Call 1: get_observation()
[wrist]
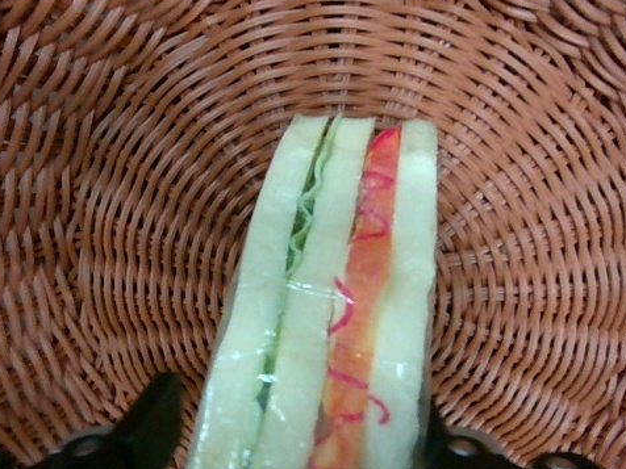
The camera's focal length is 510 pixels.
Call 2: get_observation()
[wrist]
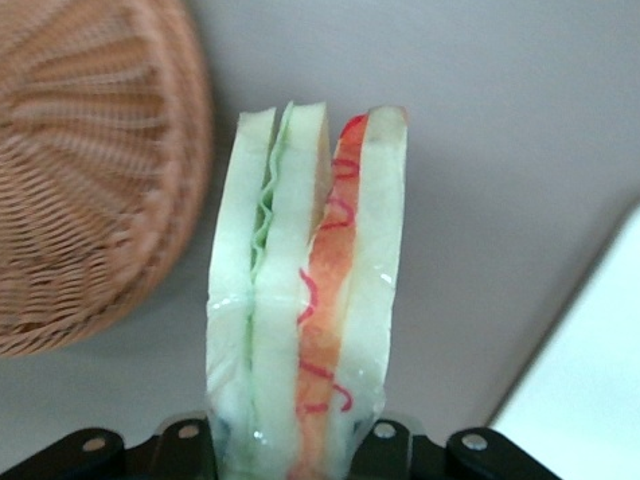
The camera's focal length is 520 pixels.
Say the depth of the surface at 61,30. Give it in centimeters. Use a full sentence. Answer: Looking through the camera, the surface at 61,30 is about 29.6 cm away.
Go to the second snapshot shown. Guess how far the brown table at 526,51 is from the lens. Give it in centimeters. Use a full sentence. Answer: The distance from the camera to the brown table at 526,51 comes out to 29.9 cm.
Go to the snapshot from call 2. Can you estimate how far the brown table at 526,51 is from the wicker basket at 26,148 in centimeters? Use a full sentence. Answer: distance from the wicker basket at 26,148 to the brown table at 526,51 is roughly 30.8 cm
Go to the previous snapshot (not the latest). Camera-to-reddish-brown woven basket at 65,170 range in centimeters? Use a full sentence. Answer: Looking through the camera, the reddish-brown woven basket at 65,170 is about 19.3 cm away.
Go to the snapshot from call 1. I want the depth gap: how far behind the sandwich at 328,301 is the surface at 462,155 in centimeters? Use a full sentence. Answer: The surface at 462,155 is farther from the camera than the sandwich at 328,301 by 4.8 cm.
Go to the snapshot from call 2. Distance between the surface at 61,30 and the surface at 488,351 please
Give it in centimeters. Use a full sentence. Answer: The surface at 488,351 lies at a distance from the surface at 61,30 of about 34.2 cm.
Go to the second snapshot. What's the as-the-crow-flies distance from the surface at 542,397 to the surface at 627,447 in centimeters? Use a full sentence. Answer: The estimated distance from the surface at 627,447 to the surface at 542,397 is 8.3 cm.
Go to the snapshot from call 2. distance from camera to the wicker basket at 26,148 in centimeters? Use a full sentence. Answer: The depth of the wicker basket at 26,148 is 32.3 cm.
